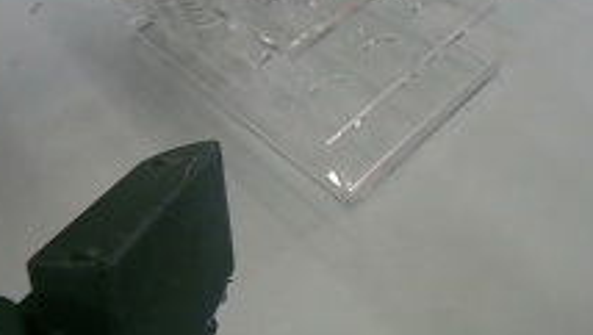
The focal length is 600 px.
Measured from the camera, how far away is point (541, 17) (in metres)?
0.232

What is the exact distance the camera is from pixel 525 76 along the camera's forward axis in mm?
218

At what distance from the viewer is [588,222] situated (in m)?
0.175

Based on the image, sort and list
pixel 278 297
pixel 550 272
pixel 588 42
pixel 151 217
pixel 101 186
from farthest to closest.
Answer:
pixel 101 186 > pixel 588 42 > pixel 278 297 > pixel 550 272 > pixel 151 217

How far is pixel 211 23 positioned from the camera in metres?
0.214

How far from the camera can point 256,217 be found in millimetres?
216

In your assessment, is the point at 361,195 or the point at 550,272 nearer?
the point at 550,272

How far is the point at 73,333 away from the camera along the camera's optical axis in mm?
72

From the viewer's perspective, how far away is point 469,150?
0.205 m

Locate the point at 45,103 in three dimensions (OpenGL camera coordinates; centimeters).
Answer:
(-10.6, 2.7, -28.6)

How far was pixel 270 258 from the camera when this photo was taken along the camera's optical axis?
0.668ft

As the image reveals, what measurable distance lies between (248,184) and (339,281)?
5.5 centimetres

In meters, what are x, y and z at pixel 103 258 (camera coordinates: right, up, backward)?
(-0.021, -0.010, -0.071)

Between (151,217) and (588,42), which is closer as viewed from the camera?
(151,217)

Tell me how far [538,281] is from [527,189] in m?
0.033

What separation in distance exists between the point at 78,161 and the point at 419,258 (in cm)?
14.5

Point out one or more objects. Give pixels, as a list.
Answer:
- clear rack [381,1]

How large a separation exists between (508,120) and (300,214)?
8.1 centimetres
